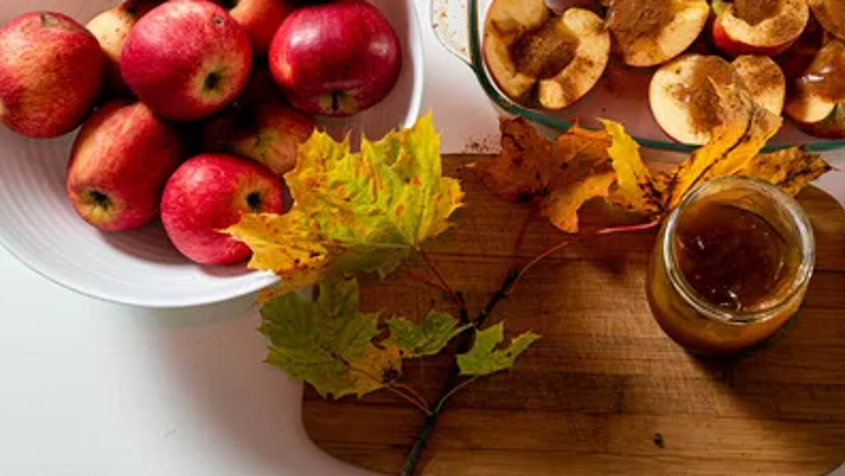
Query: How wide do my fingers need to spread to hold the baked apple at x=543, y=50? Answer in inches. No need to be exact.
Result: 3in
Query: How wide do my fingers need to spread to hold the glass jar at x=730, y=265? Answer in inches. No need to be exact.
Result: 3in
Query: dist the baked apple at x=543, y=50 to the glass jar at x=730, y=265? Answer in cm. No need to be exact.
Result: 16cm
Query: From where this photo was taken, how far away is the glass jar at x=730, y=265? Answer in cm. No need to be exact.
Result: 77cm
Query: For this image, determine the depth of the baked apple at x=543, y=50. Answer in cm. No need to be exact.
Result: 82cm
